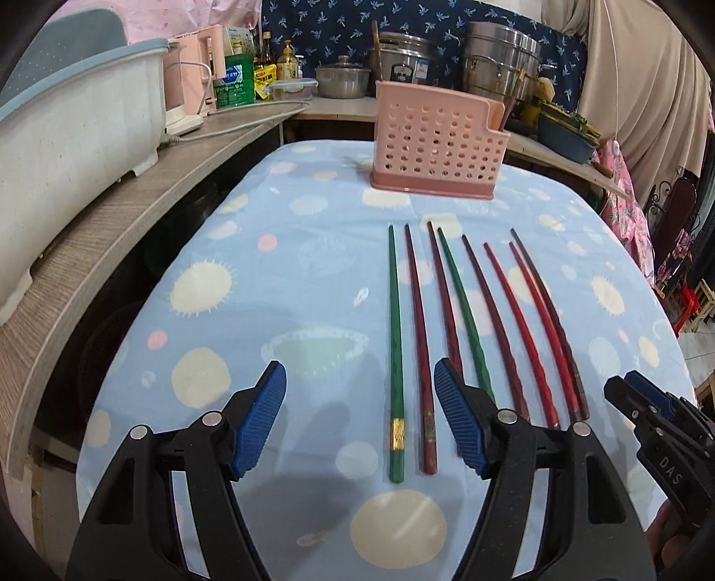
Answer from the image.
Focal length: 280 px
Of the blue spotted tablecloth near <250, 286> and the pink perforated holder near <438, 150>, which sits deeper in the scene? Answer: pink perforated holder
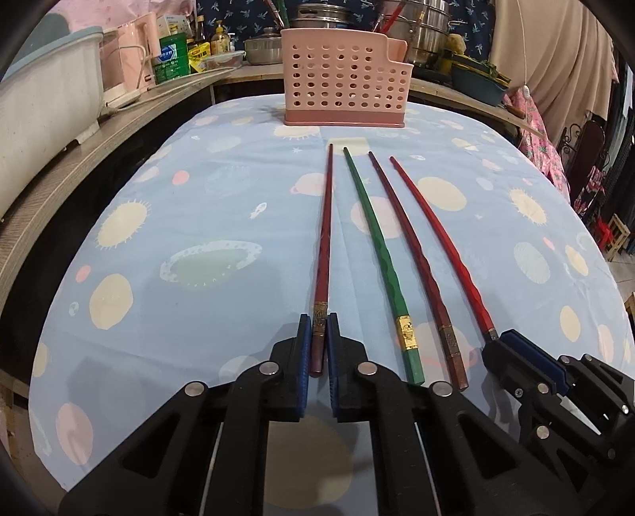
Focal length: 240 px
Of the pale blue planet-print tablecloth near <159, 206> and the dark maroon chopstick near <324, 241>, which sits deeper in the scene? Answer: pale blue planet-print tablecloth
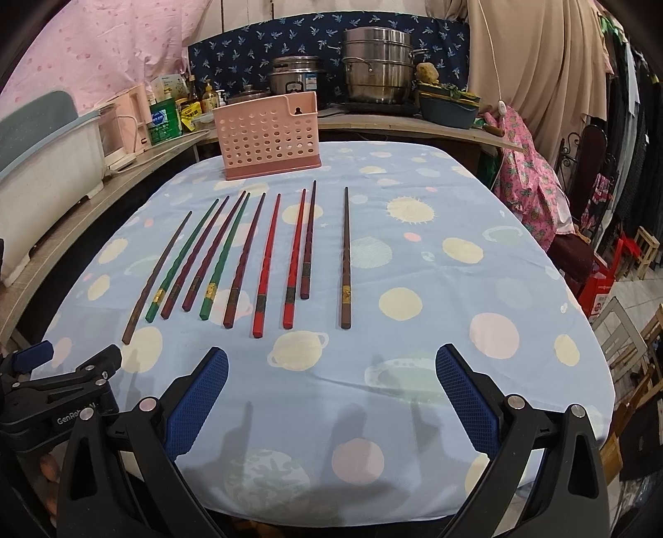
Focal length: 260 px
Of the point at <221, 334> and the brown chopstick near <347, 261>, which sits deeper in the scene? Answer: brown chopstick near <347, 261>
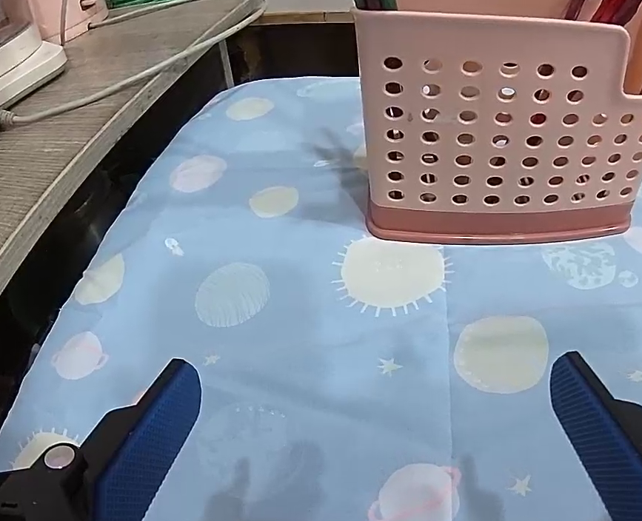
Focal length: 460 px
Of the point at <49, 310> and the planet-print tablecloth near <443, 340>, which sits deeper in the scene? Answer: point at <49, 310>
